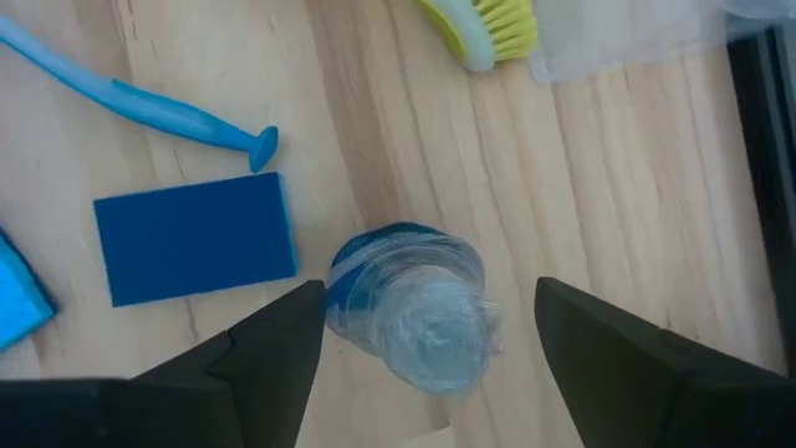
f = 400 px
Checking: how far is the dark blue sponge at pixel (194, 237) from my camera right now? No need to be exact. Tell me briefly. Around 232 millimetres.
How far laterally do the gripper fingers have to travel to be aligned with the dark blue sponge at pixel (194, 237)? No need to be exact. Tell me briefly. Estimate: 126 millimetres left.
